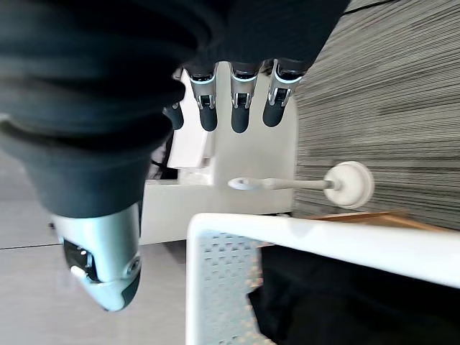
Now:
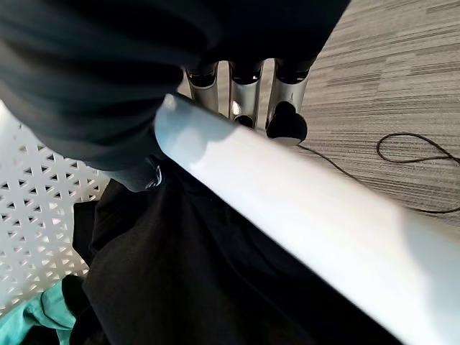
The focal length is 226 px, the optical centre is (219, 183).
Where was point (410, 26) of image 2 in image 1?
out of view
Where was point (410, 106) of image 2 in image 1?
out of view
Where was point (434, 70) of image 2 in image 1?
out of view
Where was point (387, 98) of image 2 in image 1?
out of view
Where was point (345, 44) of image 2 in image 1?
out of view
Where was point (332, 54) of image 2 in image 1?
out of view
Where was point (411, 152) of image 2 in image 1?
out of view
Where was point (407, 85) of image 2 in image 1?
out of view
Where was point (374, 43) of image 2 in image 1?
out of view
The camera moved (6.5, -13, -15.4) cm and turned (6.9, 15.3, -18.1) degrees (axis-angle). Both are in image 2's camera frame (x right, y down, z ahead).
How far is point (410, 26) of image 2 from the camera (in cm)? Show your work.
Match in image 1: out of view, so can't triangulate
Depth ≈ 74.7 cm
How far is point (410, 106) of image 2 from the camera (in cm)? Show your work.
Match in image 1: out of view, so can't triangulate
Depth ≈ 67.6 cm
